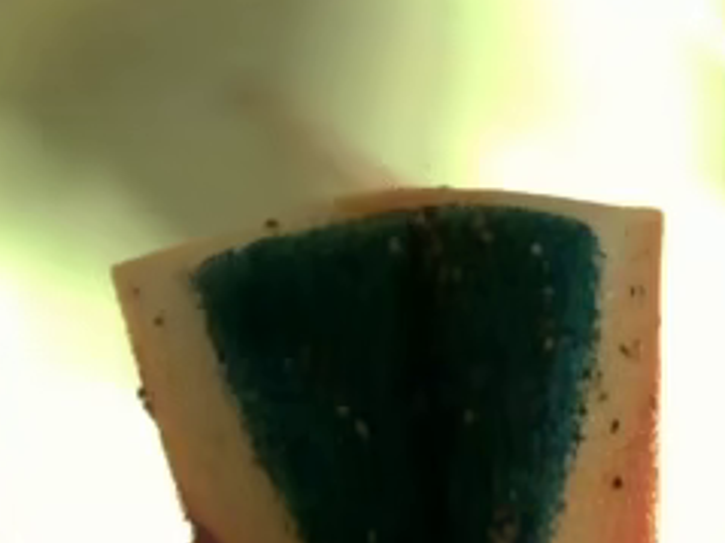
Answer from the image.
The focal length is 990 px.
the yellow plate at (37, 432) camera depth: 0.170 metres
the spot at (474, 502)/the spot at (201, 40) farther from lens: The spot at (201, 40)
further back: the spot at (553, 350) or the spot at (677, 298): The spot at (677, 298)
Euclidean distance the yellow plate at (37, 432) to the spot at (474, 502): 0.111 metres
nearer the camera, the spot at (365, 198) or the spot at (268, 383): The spot at (268, 383)
camera depth of the spot at (365, 180): 0.175 metres
